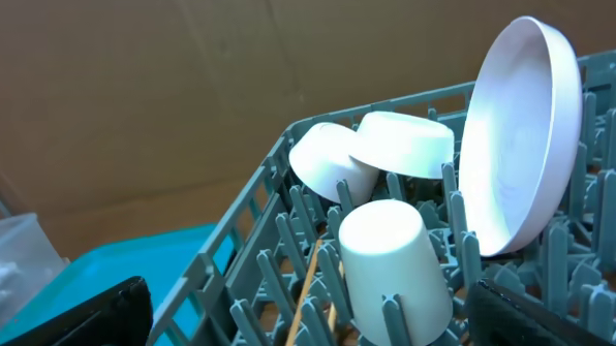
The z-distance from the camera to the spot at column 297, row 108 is 600 millimetres.
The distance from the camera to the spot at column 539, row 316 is 68 millimetres.
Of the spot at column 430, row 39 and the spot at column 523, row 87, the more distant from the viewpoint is the spot at column 430, row 39.
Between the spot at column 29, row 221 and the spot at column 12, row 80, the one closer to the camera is the spot at column 29, row 221.
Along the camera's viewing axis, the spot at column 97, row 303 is 74 millimetres out.
